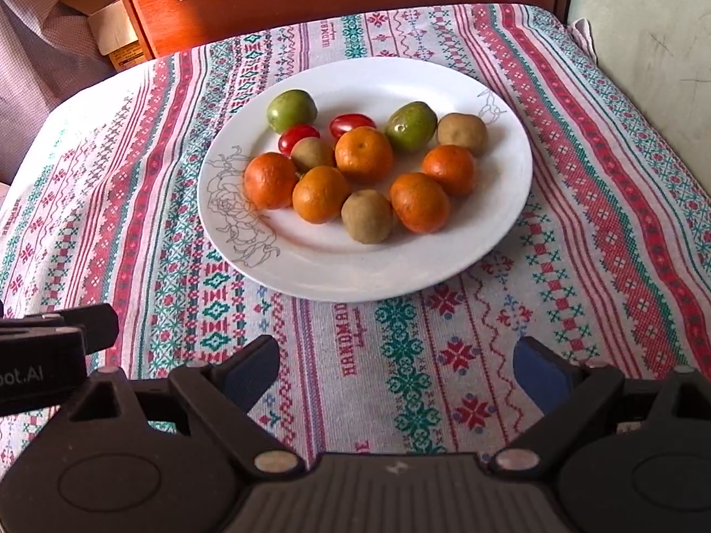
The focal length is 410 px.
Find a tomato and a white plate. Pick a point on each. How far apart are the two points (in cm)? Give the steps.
Tomato: pixel (345, 122), depth ≈ 24.6 cm
White plate: pixel (299, 258), depth ≈ 20.5 cm
Difference across the image ≈ 8.5 cm
Depth difference = 24.6 − 20.5 = 4.1 cm
Straight-line distance = √(difference across the image² + depth difference²) = √(8.5² + 4.1²) = 9.4 cm
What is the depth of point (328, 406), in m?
0.172
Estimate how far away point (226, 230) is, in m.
0.213
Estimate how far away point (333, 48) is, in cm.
32.9
